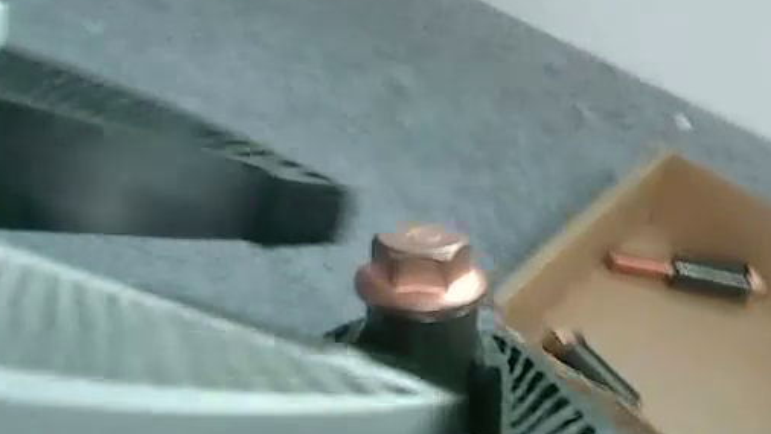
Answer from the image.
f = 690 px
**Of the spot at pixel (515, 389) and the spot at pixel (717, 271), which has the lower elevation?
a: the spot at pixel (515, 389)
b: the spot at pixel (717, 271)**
b

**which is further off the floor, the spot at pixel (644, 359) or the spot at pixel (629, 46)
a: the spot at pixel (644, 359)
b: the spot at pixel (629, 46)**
b

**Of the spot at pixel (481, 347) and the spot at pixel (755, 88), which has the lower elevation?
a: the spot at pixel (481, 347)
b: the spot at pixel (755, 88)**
b

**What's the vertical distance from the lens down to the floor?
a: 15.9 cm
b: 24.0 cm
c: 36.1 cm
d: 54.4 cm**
b

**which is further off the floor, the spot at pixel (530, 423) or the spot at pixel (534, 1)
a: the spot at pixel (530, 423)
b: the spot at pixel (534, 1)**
a

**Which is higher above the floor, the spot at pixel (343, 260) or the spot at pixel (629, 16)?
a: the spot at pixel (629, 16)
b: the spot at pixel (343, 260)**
a

